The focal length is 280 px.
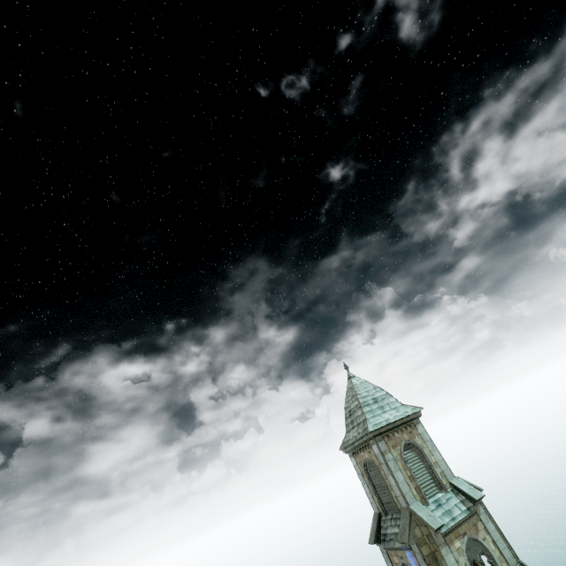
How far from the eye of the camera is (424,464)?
2128 centimetres

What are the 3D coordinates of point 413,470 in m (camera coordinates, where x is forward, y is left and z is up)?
(20.84, -9.61, -13.78)

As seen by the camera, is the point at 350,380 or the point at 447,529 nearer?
the point at 447,529

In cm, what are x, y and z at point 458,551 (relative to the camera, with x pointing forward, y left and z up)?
(1748, -1085, -1658)

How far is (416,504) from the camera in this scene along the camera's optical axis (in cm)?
1917

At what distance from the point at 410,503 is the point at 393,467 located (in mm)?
2176

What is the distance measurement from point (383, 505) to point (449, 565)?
534 cm

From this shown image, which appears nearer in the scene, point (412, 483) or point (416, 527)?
point (416, 527)

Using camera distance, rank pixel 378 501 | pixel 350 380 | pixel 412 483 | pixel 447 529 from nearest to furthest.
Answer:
pixel 447 529
pixel 412 483
pixel 378 501
pixel 350 380

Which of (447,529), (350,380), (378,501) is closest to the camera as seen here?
(447,529)

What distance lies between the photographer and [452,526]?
18.2 meters

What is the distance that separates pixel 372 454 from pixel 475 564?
34.8 feet

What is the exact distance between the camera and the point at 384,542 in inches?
809

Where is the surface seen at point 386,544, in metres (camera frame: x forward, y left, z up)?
(20.20, -7.42, -18.66)

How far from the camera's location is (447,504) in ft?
63.7

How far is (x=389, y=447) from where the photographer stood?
21469 mm

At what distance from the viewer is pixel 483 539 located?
18.3 metres

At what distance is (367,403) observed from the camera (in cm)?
2414

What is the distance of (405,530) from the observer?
1822 cm

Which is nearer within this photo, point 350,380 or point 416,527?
point 416,527

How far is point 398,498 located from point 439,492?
123 inches

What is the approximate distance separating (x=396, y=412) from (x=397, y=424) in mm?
1154

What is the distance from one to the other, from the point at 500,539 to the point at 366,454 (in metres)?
9.09
